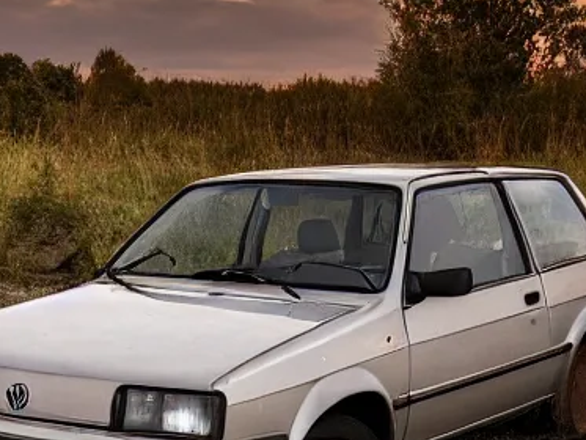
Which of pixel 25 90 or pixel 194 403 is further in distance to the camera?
pixel 25 90

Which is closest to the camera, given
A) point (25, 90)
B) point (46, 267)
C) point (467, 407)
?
point (467, 407)

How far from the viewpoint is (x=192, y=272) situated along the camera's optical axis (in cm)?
650

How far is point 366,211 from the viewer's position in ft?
21.8

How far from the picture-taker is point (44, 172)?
1482 centimetres

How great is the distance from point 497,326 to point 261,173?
57.6 inches

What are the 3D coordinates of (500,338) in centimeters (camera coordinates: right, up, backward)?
(99, -57, -653)

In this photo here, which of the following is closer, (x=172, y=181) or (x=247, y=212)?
(x=247, y=212)

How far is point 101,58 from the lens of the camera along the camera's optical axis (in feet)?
119

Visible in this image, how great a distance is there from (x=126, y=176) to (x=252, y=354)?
628 inches

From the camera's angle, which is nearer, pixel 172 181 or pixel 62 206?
pixel 62 206

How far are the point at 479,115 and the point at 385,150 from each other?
214cm

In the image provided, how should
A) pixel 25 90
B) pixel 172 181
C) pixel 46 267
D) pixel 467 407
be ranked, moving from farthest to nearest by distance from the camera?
pixel 25 90 > pixel 172 181 > pixel 46 267 > pixel 467 407

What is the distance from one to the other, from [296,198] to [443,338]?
3.53 ft

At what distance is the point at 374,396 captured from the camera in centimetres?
564

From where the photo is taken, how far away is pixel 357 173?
672 cm

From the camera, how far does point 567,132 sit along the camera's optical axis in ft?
88.5

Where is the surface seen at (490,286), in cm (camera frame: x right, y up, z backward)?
(95, -32, -658)

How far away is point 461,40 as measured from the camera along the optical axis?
2852cm

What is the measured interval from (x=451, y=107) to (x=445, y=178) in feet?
69.2

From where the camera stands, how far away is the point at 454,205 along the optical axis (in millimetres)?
6790

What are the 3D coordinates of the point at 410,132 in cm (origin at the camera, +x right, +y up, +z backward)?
(240, 178, -2809)

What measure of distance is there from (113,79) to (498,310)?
28.9 metres
